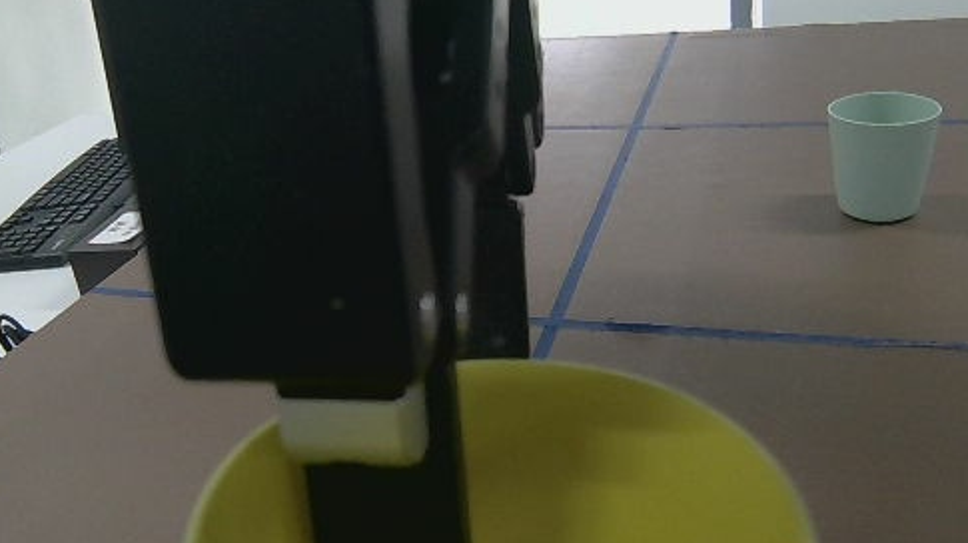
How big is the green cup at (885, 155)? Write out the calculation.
Real size: about 10.3 cm
Endpoints: (885, 92), (885, 222)
Size in pixels = 222 - 92 = 130 px
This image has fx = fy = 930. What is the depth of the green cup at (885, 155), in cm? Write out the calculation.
Depth = focal length * real size / size in pixels = 930 * 10.3 / 130 = 73.7 cm
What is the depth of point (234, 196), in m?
0.119
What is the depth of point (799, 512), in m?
0.123
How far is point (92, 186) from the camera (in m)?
1.273
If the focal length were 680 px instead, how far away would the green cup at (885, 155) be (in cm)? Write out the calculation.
Depth = focal length * real size / size in pixels = 680 * 10.3 / 130 = 53.9 cm
